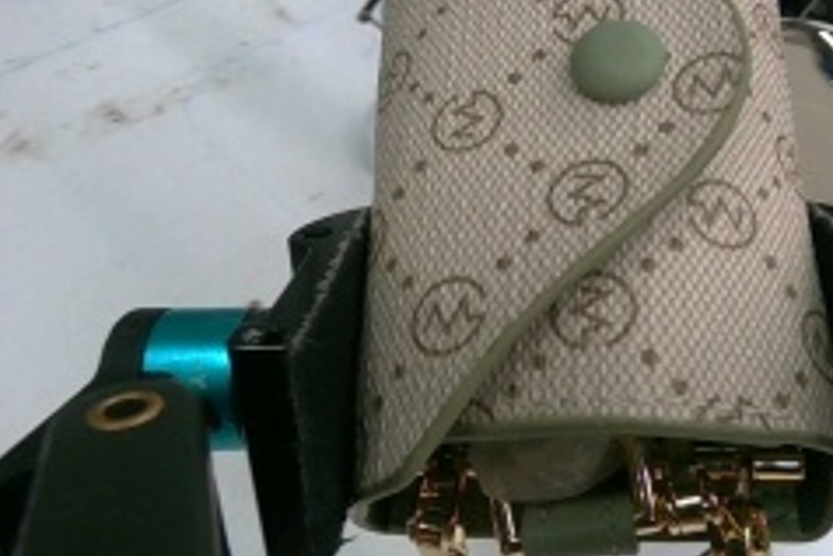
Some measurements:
beige key pouch position in the image	(593, 201)
grey-green snap (x, y)	(617, 61)
